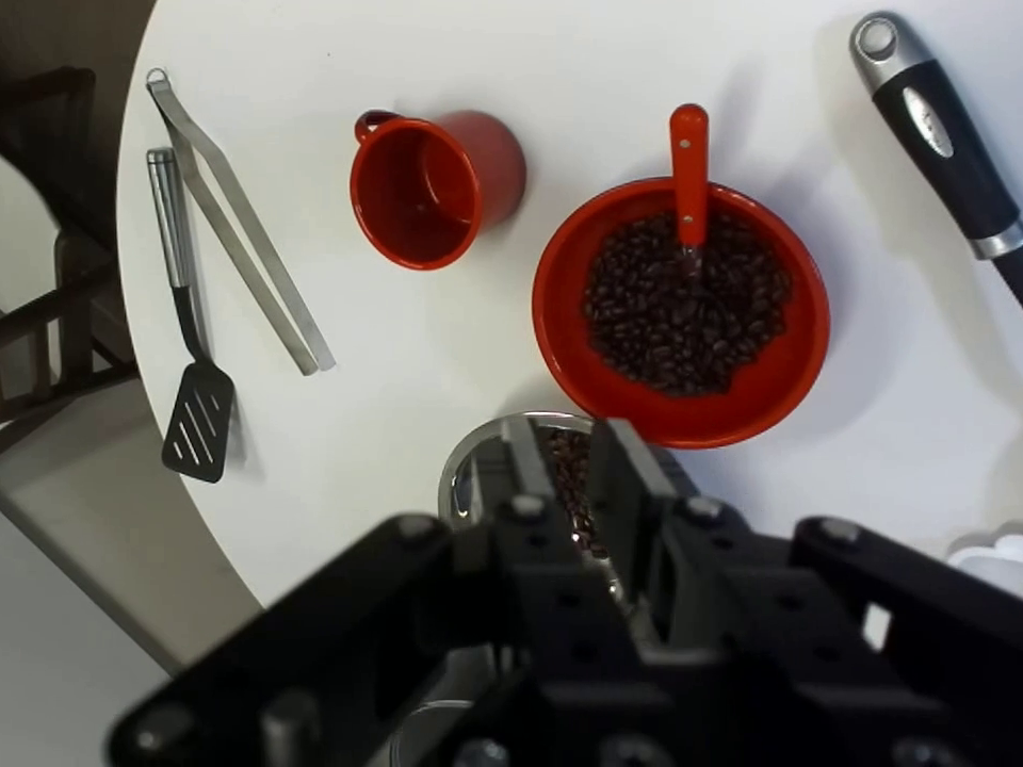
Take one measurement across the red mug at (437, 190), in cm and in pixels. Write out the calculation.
Real span: about 11.2 cm
Edges: (350, 189), (523, 191)
Span in the image = sqrt((523 - 350)^2 + (191 - 189)^2) = 173 px
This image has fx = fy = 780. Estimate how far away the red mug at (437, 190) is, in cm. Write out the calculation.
Depth = focal length * real span / span in the image = 780 * 11.2 / 173 = 50.5 cm
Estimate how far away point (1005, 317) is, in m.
0.412
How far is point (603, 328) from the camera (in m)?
0.527
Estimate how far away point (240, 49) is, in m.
0.600
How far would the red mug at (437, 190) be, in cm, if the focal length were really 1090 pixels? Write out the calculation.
Depth = focal length * real span / span in the image = 1090 * 11.2 / 173 = 70.6 cm
